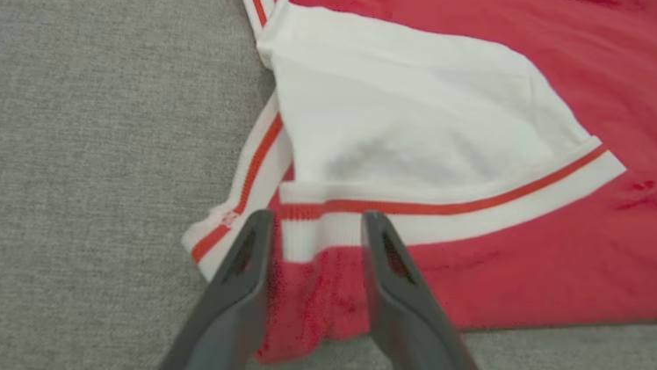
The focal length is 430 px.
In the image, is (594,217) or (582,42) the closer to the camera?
(594,217)

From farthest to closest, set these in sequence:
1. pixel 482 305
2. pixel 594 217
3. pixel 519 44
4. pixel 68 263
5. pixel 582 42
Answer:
pixel 582 42, pixel 519 44, pixel 594 217, pixel 482 305, pixel 68 263

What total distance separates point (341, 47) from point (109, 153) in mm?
100

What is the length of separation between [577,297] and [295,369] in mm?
105

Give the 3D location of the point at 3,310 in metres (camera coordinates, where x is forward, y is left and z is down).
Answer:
(0.110, 0.090, 0.035)

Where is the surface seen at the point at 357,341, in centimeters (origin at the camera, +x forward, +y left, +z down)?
(12.9, -0.9, 4.8)

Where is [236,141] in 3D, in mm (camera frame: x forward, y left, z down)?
(157, 34, -16)

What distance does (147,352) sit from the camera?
11.3cm

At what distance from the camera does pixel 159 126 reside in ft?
0.501

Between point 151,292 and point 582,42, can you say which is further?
point 582,42

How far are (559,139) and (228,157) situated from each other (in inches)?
5.18

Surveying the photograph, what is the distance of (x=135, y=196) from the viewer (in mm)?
136

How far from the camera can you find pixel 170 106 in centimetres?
15.9

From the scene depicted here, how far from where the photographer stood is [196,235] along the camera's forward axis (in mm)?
130

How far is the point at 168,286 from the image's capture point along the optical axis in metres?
0.124

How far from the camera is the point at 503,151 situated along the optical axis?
164mm

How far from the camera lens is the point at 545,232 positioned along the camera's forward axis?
0.160 metres

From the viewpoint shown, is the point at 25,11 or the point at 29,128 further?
the point at 25,11

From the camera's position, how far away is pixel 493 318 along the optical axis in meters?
0.146

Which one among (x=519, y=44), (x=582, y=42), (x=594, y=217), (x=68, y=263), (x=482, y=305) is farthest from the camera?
(x=582, y=42)

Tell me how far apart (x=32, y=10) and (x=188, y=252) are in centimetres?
13.3

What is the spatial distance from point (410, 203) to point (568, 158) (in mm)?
75

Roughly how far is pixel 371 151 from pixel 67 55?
125mm
